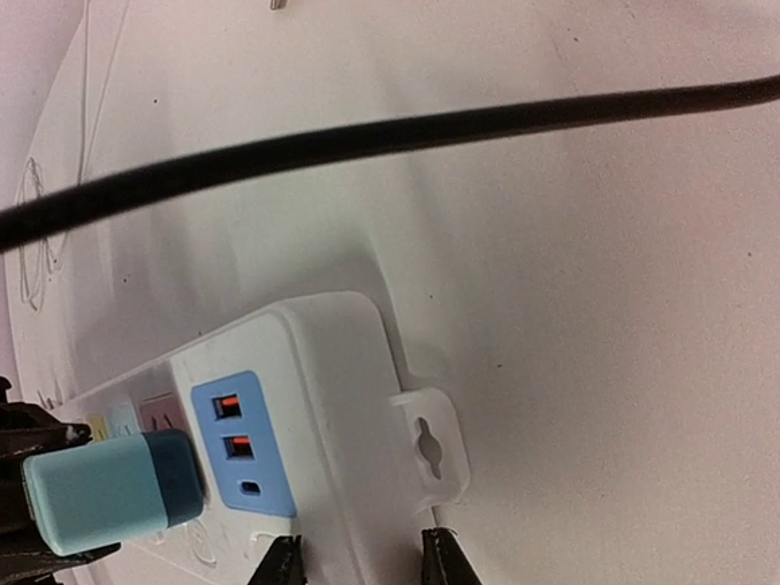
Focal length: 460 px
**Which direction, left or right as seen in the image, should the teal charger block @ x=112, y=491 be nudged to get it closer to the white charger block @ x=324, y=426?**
Right

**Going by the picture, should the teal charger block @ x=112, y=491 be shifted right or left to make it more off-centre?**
Left

